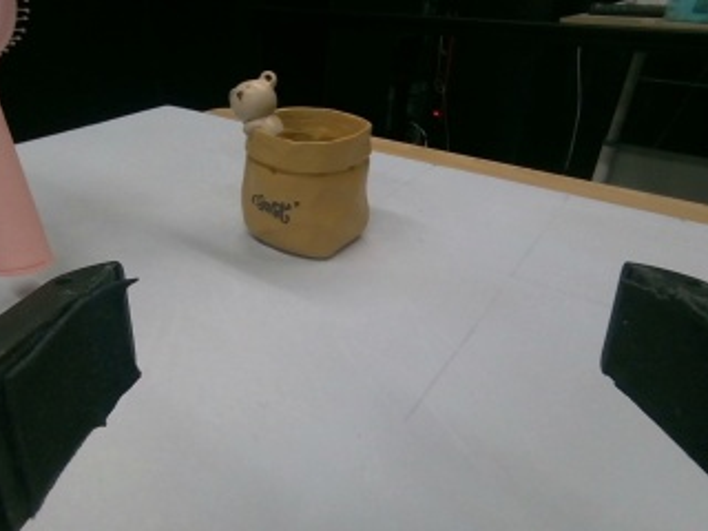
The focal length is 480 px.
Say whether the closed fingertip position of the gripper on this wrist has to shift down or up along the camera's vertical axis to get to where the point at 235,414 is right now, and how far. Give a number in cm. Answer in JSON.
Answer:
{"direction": "down", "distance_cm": 5.5}

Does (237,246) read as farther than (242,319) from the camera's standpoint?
Yes

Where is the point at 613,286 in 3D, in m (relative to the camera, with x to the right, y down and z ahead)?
(0.150, 0.012, 0.287)

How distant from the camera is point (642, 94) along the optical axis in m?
1.444

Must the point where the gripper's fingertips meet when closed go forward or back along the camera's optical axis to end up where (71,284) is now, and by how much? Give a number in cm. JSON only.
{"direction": "back", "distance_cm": 3.6}

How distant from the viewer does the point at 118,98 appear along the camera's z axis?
1045 millimetres

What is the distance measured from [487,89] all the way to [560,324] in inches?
64.32

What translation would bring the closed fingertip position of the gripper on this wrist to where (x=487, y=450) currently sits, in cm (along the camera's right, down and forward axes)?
(4.9, 6.4, 7.4)

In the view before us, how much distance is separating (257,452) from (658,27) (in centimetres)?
111.8

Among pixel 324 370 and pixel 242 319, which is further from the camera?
pixel 242 319

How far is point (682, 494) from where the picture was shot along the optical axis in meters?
0.174

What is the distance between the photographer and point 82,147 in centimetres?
47.7

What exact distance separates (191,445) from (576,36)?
1.080m

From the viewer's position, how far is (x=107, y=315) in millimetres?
77

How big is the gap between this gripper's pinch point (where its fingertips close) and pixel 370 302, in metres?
0.156

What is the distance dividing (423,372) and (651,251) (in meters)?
0.201

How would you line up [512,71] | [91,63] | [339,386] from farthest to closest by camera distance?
[512,71] > [91,63] > [339,386]

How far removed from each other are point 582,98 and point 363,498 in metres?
1.632

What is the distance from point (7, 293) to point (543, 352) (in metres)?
0.291

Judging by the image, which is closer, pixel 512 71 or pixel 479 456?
pixel 479 456

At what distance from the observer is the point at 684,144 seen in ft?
4.731

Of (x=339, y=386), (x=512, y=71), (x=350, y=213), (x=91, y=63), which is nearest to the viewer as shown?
(x=339, y=386)

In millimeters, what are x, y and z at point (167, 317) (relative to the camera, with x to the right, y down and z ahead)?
(-99, 28, 249)

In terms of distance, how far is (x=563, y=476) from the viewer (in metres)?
0.178

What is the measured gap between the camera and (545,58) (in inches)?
60.40

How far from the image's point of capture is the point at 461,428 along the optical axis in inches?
7.69

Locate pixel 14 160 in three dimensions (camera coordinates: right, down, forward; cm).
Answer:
(-17.8, -5.5, 24.0)
